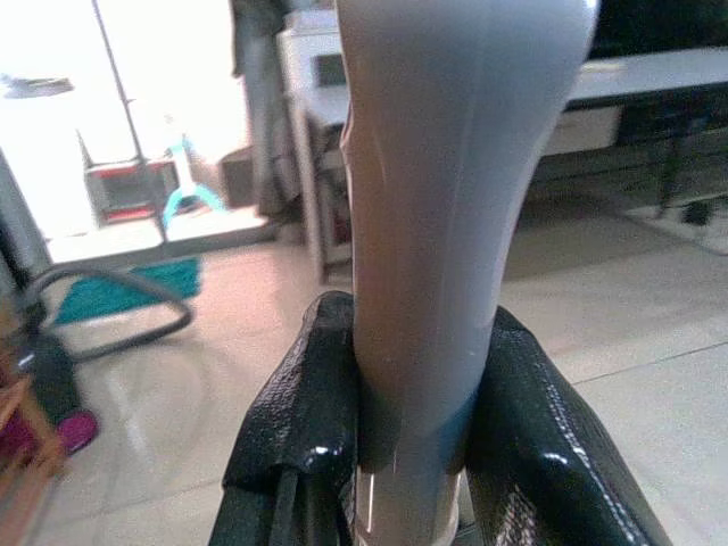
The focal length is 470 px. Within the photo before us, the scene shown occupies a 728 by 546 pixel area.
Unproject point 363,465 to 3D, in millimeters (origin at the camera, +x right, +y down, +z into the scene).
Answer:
(-1, 31, 76)

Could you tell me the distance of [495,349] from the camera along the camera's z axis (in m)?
0.067

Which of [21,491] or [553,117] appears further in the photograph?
[21,491]

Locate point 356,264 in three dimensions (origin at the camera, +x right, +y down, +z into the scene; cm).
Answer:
(-0.2, -0.1, 6.1)

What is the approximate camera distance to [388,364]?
0.062 meters

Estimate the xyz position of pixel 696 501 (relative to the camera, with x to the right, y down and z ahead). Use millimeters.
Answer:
(583, 406, 833)

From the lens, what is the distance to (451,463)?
0.245ft

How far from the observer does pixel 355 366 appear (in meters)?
0.063

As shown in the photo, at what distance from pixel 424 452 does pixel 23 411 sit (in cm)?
106.0

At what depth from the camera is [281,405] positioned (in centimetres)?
5.8

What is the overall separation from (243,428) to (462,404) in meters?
0.030

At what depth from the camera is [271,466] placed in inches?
2.14

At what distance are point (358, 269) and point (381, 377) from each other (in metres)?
0.015

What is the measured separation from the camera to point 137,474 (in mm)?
945

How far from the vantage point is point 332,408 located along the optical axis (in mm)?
56

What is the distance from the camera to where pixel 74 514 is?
34.98 inches

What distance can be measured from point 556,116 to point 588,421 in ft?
0.123

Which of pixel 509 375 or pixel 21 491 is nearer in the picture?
pixel 509 375

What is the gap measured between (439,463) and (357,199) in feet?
0.144

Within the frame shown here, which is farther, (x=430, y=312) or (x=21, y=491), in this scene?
(x=21, y=491)
